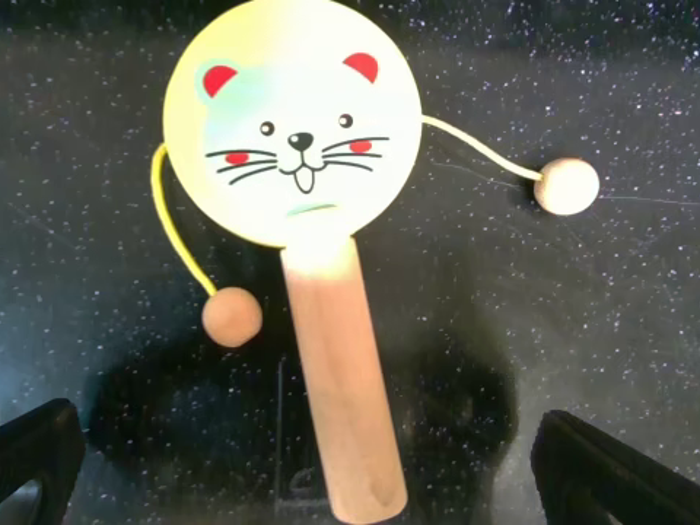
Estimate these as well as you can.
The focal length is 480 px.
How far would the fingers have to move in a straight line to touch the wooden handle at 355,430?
1.6 cm

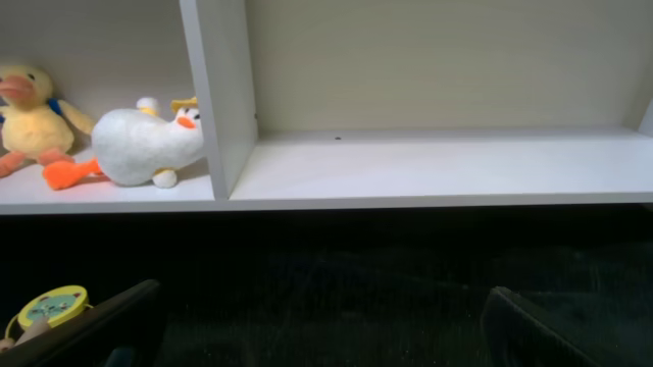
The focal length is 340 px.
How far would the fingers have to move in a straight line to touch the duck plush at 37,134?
43.8 cm

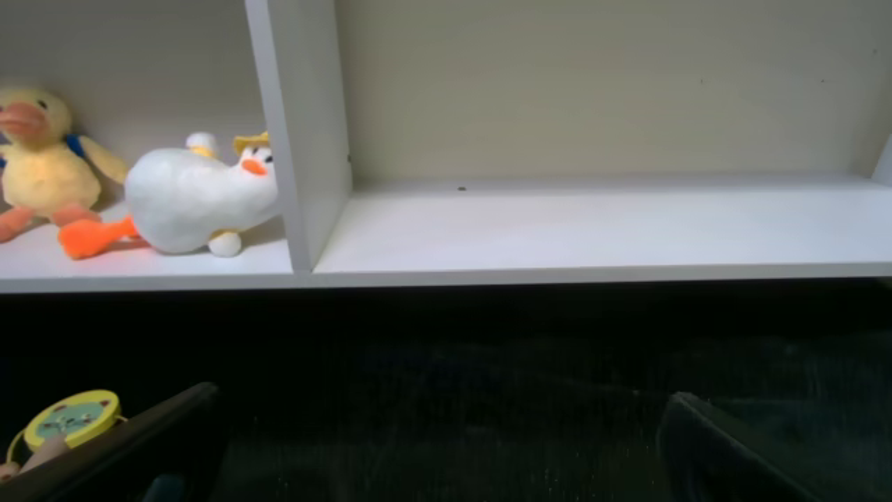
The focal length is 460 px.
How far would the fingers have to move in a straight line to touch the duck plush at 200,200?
27.9 cm

